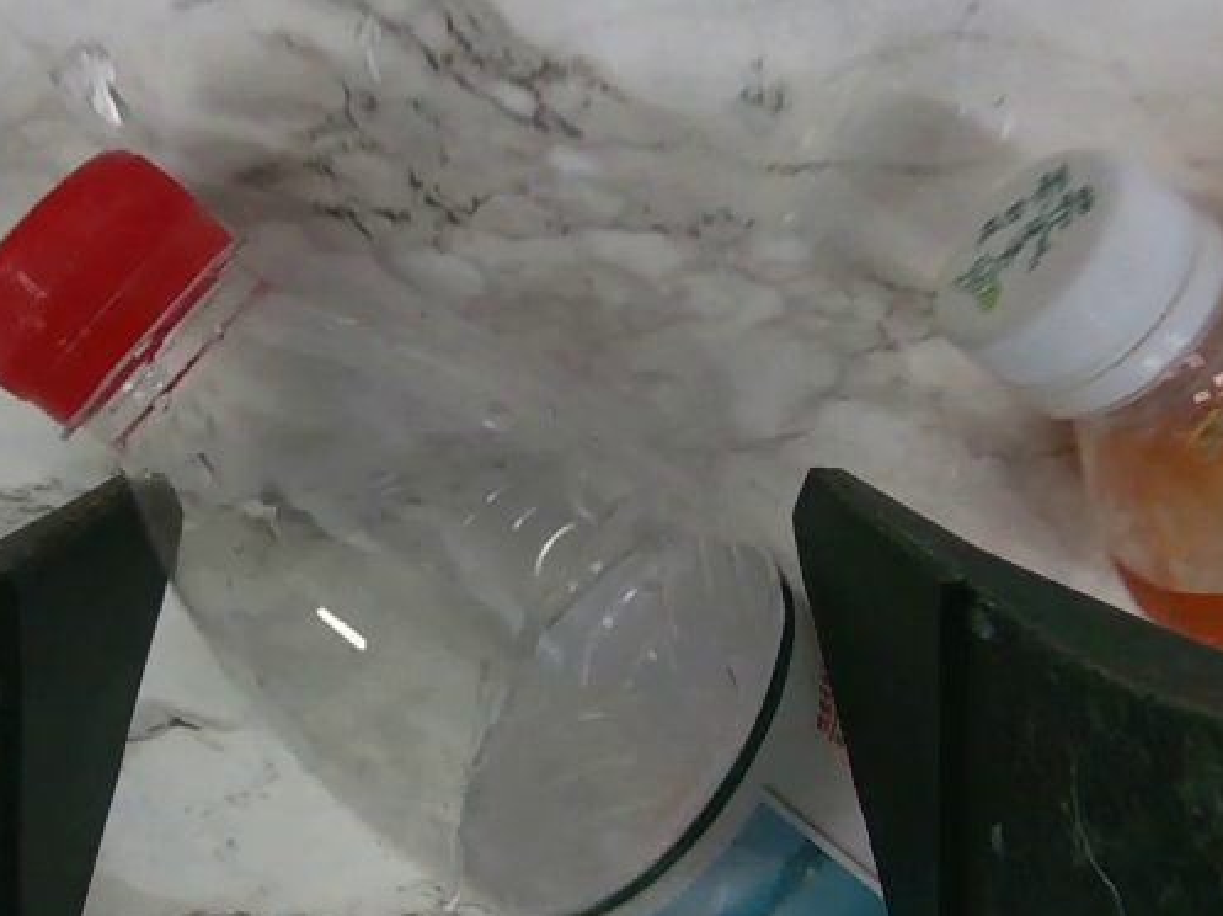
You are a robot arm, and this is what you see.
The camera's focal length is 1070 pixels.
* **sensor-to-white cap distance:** 119 mm.
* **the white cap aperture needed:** 32 mm.
